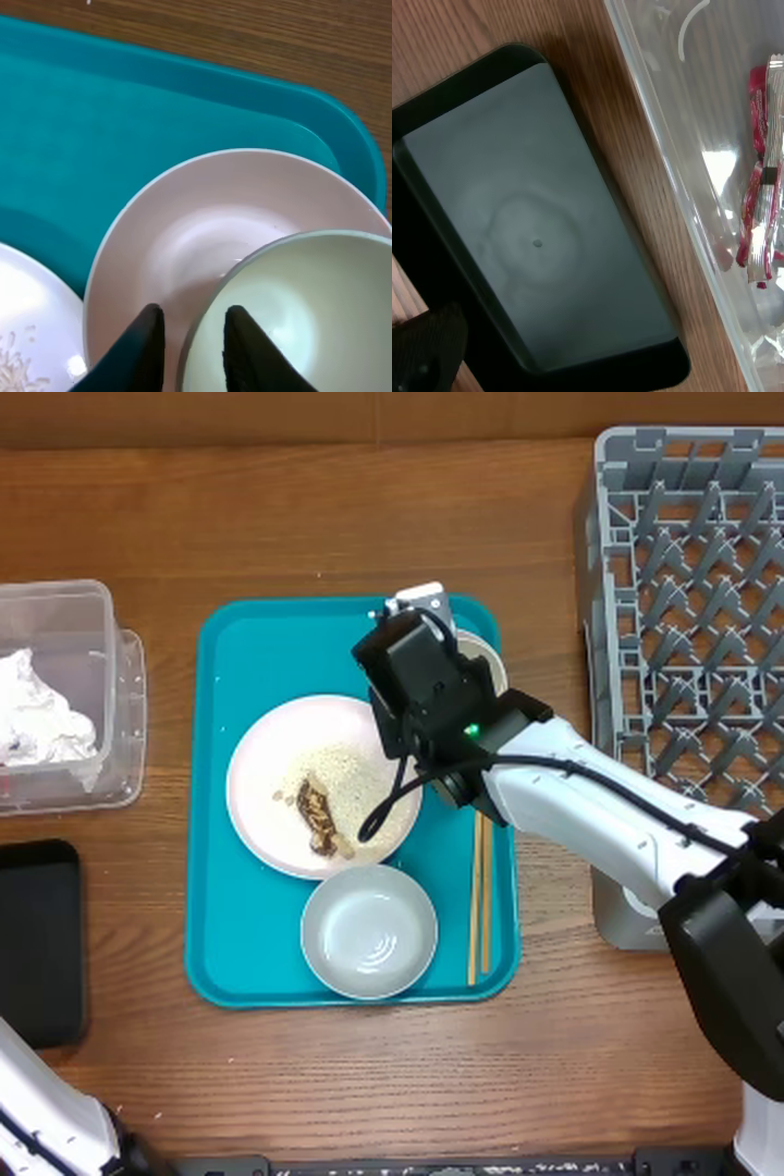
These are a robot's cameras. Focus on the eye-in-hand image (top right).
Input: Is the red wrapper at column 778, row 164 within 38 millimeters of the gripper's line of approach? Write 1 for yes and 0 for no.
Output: 0
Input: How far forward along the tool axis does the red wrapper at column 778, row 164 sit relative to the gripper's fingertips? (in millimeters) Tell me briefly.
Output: Roughly 109 millimeters ahead of the tips.
